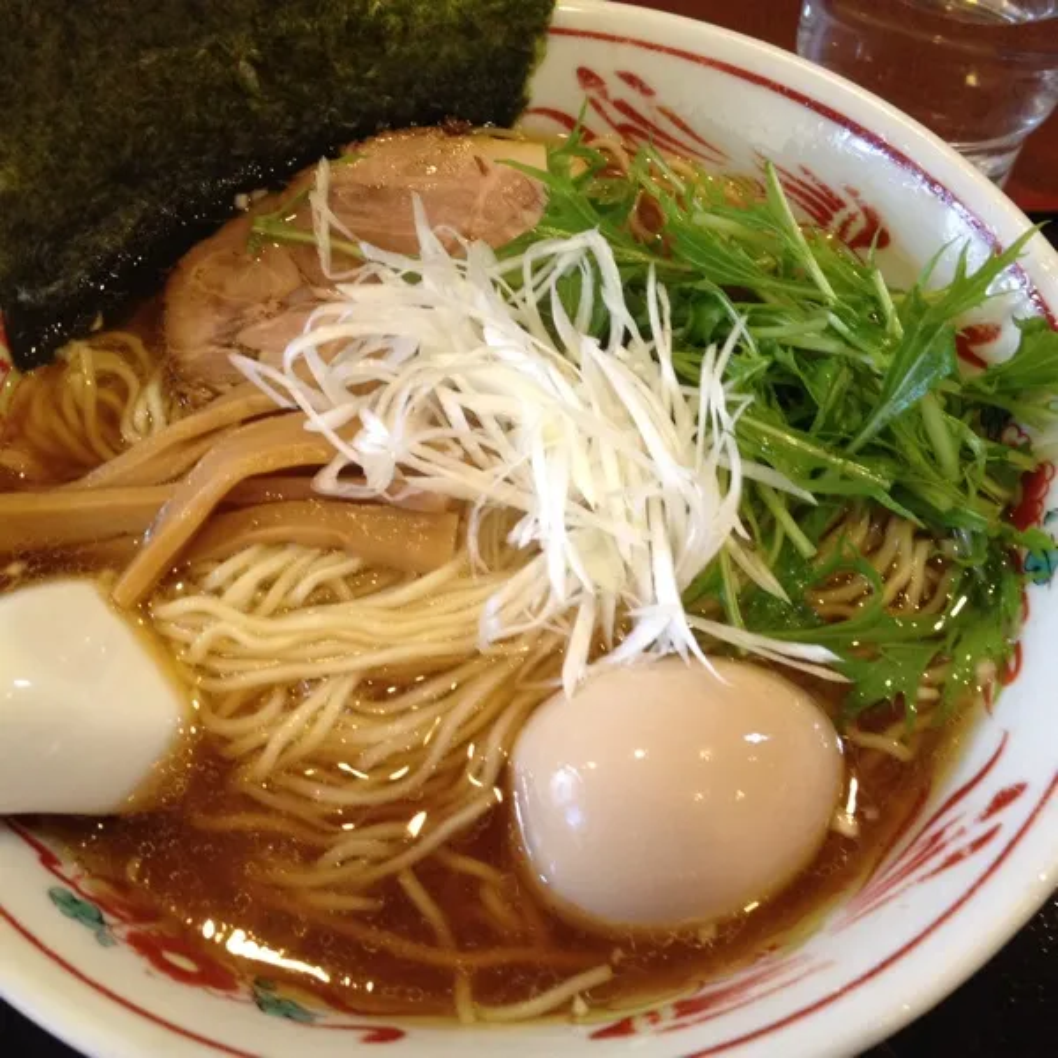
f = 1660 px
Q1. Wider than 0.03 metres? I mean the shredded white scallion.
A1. yep

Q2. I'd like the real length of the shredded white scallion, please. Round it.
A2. 0.11 metres

